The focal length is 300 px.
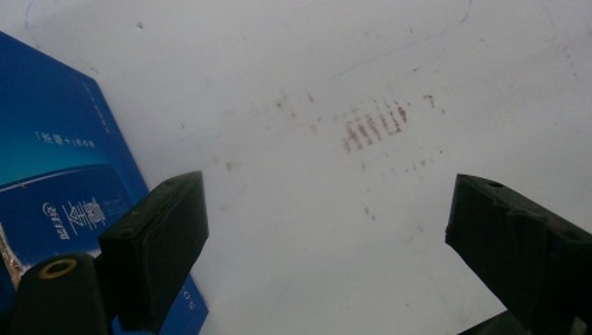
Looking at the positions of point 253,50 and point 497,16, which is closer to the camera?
point 253,50

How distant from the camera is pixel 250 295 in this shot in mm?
300

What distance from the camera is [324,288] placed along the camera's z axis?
12.06 inches

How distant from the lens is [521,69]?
0.319m

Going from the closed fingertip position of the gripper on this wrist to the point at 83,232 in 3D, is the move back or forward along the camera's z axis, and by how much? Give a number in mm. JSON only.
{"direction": "forward", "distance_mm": 59}

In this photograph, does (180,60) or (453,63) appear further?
(453,63)

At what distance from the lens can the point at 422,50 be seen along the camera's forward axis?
12.17 inches

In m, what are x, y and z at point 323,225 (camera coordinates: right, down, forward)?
(0.027, 0.058, 0.305)

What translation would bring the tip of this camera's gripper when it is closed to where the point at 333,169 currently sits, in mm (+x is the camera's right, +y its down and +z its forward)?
(27, -6, 191)

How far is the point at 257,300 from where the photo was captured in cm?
30.1

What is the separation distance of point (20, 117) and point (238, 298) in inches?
8.91

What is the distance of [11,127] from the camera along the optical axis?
0.154 metres

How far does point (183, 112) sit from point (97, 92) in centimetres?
7.5

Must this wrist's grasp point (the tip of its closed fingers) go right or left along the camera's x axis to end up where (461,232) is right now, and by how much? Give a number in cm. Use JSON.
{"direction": "right", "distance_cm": 4.0}

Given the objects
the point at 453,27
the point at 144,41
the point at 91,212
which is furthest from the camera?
the point at 453,27

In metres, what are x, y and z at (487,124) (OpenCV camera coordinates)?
(0.202, -0.045, 0.317)

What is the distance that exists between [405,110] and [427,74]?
0.045 m

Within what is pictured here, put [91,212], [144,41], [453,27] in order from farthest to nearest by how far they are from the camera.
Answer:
1. [453,27]
2. [144,41]
3. [91,212]

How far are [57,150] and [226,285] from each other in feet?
0.616

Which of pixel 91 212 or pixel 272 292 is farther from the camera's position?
pixel 272 292

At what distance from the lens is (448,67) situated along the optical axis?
312 millimetres

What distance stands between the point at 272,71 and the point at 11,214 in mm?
224

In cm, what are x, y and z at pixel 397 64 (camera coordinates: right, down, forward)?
(10.2, -10.5, 30.7)

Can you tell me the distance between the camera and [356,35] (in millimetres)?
303

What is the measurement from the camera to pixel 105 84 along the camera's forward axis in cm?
28.3

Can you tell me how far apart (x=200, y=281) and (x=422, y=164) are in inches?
9.93

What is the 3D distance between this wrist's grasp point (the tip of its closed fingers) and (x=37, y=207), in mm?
142
